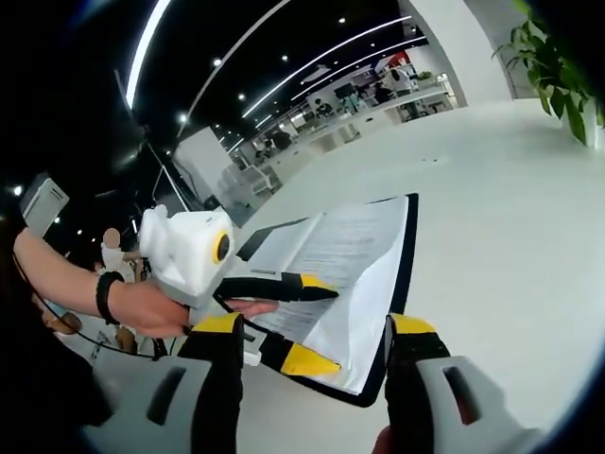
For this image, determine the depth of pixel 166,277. 12.3 centimeters or so.
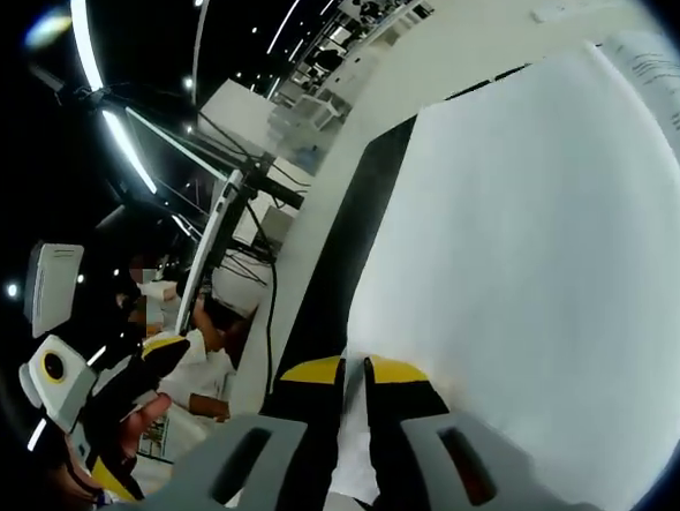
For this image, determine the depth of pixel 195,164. 30.5 centimeters or so.
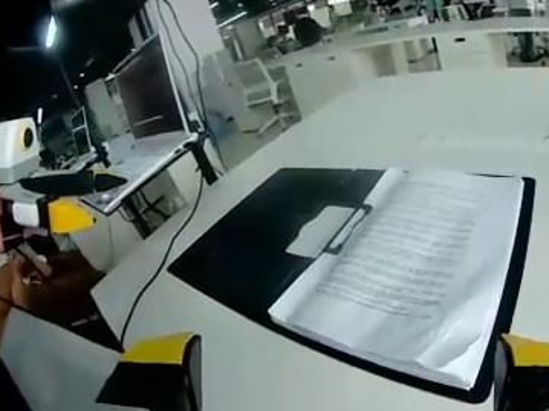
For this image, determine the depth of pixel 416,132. 59.3 centimeters or so.
